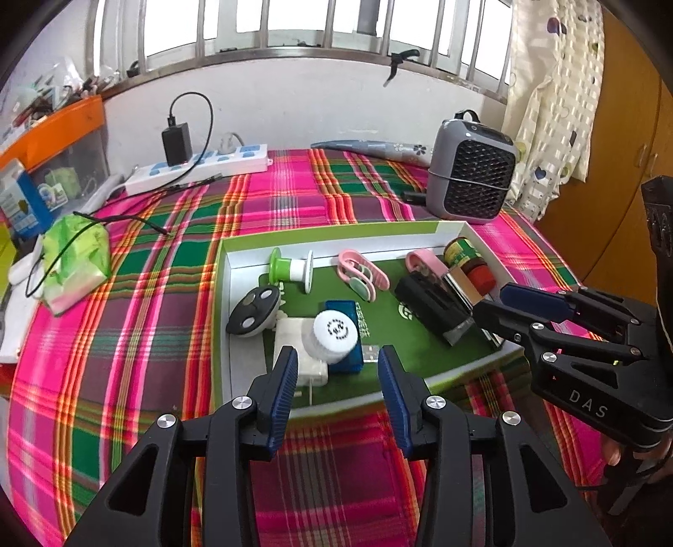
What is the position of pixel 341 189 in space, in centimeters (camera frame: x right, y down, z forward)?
(0.8, -13.2, 33.7)

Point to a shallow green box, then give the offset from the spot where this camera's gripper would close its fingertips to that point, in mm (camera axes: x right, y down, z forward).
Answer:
(328,236), offset (-6, -77, 87)

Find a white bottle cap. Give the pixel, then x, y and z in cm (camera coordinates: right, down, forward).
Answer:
(335,333), at (0.0, 2.6, 14.1)

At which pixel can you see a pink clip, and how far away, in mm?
[362,274], 210 mm

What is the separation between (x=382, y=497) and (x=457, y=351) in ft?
0.39

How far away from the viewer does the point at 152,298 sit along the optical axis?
189mm

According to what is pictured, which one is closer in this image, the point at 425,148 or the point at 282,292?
the point at 282,292

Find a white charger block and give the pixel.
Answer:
(290, 341)

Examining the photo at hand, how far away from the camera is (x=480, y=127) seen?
22.0cm

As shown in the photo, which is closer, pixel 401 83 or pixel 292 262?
pixel 292 262

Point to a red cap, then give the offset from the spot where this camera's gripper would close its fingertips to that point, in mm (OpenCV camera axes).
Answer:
(481, 279), offset (126, -40, 68)

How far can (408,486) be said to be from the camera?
0.376ft

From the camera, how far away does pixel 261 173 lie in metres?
0.36

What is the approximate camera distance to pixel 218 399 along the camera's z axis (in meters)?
0.12

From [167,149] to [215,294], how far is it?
0.33 m

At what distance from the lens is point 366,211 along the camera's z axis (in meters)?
0.30

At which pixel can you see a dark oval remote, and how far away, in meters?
[253,312], 0.165 meters

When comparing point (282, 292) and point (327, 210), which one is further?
point (327, 210)

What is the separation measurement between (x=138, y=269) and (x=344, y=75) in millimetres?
554

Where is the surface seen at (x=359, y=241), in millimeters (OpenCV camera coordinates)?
(21, -40, 231)

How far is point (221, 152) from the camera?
1.154ft

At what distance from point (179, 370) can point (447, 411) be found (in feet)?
0.54

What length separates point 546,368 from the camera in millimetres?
76
